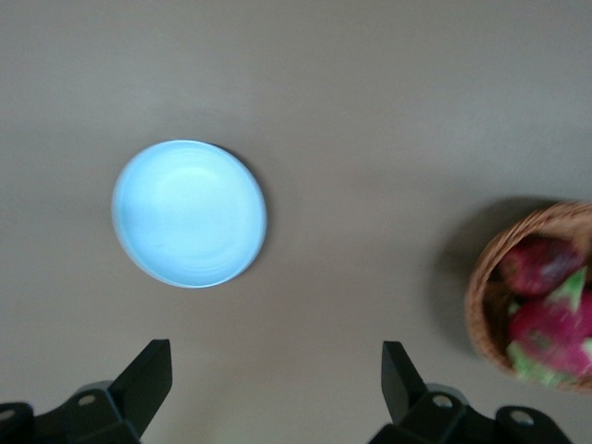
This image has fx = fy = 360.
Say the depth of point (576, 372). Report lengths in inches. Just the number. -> 16.3
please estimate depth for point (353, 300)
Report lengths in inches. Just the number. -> 20.2
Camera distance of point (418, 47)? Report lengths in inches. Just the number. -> 17.0
